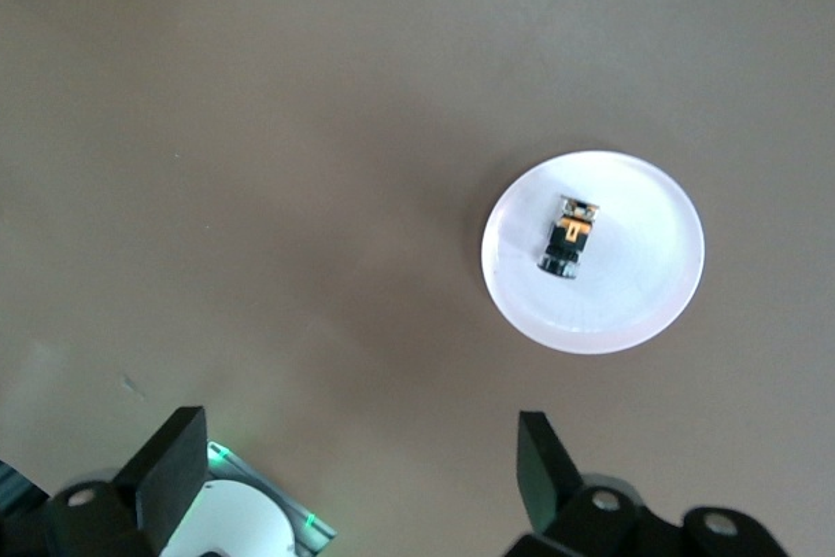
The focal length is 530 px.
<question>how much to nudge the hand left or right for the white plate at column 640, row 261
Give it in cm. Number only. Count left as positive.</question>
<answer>-22.4</answer>
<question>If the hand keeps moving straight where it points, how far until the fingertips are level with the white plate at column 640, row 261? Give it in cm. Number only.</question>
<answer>30.1</answer>
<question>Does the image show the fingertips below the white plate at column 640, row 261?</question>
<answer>yes</answer>
